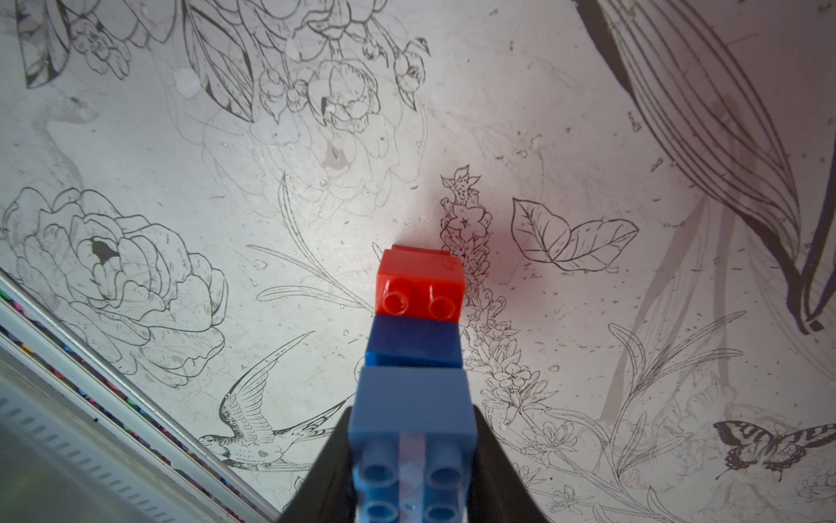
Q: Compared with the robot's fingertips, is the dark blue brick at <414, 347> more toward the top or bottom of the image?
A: Top.
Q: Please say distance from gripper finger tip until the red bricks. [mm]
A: 44 millimetres.
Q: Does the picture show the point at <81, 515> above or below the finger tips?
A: Below.
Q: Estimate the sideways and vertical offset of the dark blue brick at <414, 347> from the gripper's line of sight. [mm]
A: 0 millimetres to the right and 20 millimetres up.
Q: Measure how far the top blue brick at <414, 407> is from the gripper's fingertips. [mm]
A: 23 millimetres.
